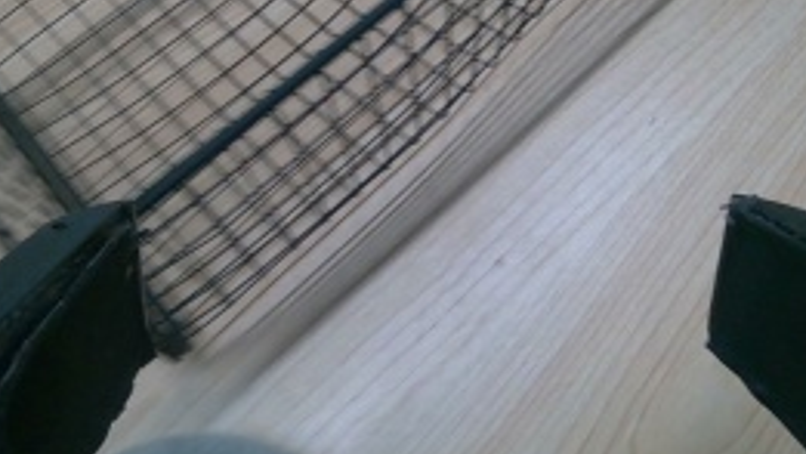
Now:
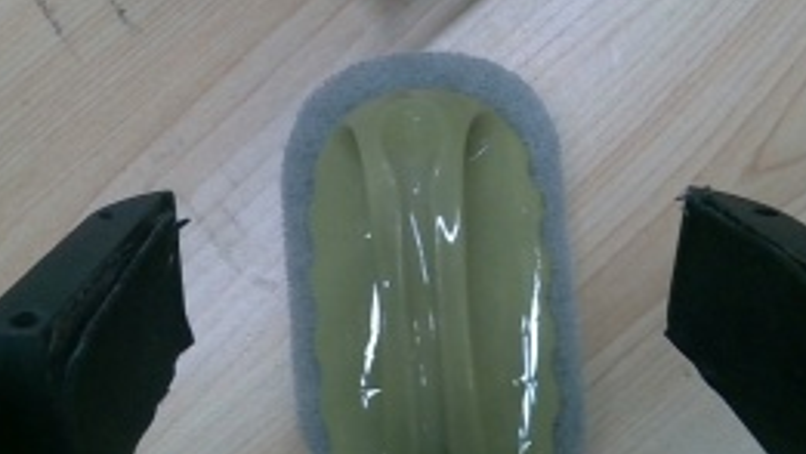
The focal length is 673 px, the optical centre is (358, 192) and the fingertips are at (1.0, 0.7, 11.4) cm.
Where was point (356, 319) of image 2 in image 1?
out of view
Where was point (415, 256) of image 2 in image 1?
out of view
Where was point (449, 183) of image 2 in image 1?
out of view
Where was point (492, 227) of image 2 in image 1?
out of view
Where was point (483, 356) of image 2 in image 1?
out of view
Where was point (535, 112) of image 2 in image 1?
out of view
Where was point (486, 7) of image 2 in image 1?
[280, 370]
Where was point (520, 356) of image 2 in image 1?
out of view
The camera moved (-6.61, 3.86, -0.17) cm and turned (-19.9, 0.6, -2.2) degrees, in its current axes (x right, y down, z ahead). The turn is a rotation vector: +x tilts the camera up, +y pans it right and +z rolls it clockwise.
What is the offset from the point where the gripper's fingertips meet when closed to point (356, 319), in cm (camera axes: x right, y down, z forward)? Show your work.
Same point in image 1: out of view, so can't triangulate
Depth ~ 16.5 cm
Right of the camera = (x - centre x) * depth / focal length = (356 - 358) * 16.5 / 673 = 0.0 cm
Down from the camera = (y - centre y) * depth / focal length = (319 - 192) * 16.5 / 673 = 3.1 cm
From the fingertips = (right, down, depth) - fingertips = (0.0, 3.1, 16.5) - (1.0, 0.7, 11.4) = (-1.0, 2.4, 5.1) cm
If I closed now, would that point be between the fingertips? no
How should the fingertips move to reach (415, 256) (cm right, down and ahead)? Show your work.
Same point in image 1: out of view, so can't triangulate
Depth ~ 15.7 cm
Right of the camera = (x - centre x) * depth / focal length = (415 - 358) * 15.7 / 673 = 1.3 cm
Down from the camera = (y - centre y) * depth / focal length = (256 - 192) * 15.7 / 673 = 1.5 cm
From the fingertips = (right, down, depth) - fingertips = (1.3, 1.5, 15.7) - (1.0, 0.7, 11.4) = (0.3, 0.8, 4.3) cm
If I closed now, would that point be between the fingertips? no
